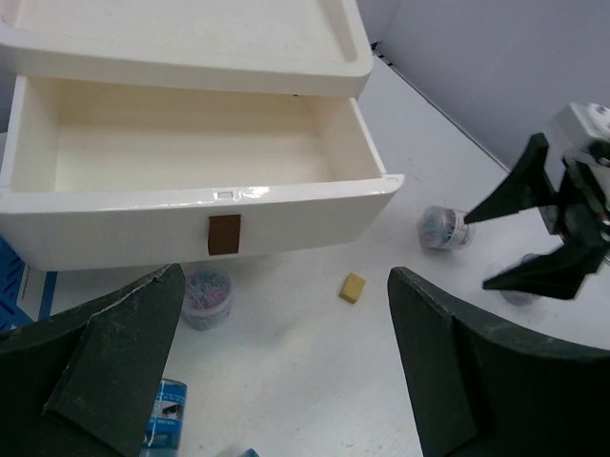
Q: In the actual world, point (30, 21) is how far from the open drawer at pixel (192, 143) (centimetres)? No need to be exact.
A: 13 cm
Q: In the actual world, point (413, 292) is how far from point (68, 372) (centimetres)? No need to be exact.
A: 9 cm
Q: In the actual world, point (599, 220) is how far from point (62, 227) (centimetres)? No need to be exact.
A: 39 cm
